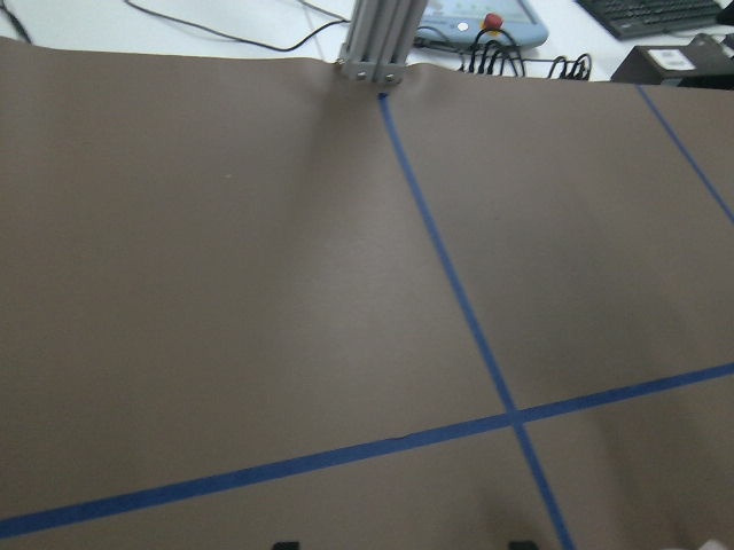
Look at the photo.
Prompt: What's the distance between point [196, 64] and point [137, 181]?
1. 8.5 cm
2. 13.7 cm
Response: 2.

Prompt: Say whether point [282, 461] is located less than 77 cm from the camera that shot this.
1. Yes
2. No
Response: 1.

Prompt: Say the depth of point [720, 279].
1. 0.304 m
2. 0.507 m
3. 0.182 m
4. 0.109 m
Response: 2.

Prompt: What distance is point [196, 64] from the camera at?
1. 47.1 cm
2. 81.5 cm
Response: 1.

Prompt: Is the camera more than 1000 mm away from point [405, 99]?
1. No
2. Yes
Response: 1.

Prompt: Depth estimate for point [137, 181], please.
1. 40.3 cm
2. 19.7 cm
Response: 1.

